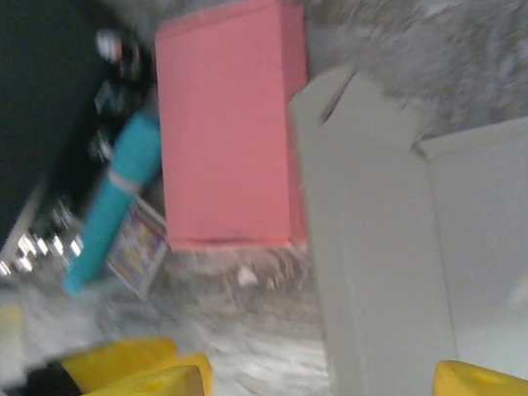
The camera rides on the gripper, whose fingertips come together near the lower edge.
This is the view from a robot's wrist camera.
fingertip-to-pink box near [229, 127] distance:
27.7 cm
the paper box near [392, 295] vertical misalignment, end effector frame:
4.2 cm down
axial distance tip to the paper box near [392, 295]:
10.0 cm
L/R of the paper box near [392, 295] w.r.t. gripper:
right
